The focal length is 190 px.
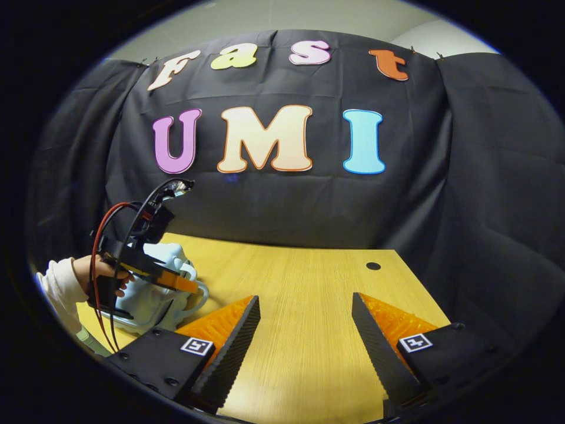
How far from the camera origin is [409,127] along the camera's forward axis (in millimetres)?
573

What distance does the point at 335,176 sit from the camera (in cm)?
67.4

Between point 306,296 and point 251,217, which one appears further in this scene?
point 251,217

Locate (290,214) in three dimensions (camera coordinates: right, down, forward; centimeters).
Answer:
(3.1, 0.9, 73.9)

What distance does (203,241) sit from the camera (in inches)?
32.10

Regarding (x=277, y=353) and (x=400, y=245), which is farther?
(x=400, y=245)

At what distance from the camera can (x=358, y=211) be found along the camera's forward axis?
70.0cm

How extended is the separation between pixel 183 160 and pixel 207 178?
6.03 inches

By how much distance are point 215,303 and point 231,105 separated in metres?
0.824

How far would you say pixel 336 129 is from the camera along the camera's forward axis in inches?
25.07

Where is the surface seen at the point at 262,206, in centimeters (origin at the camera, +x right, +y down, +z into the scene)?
(-8.2, -2.3, 74.6)

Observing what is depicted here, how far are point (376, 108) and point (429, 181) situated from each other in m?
0.418

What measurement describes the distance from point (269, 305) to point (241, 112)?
787 millimetres

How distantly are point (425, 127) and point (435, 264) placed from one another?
727 mm

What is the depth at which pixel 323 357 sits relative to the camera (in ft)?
0.875

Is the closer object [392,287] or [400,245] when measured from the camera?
[392,287]

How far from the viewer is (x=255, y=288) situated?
520 millimetres

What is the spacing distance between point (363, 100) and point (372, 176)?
37.4cm

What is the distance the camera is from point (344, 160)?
657 millimetres

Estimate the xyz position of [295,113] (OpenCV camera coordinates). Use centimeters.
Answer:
(3.7, -44.1, 64.3)

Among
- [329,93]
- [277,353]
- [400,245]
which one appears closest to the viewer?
[277,353]

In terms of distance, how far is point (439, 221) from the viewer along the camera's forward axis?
0.640 metres

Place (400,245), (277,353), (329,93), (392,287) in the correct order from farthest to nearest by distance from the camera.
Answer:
(400,245) → (329,93) → (392,287) → (277,353)
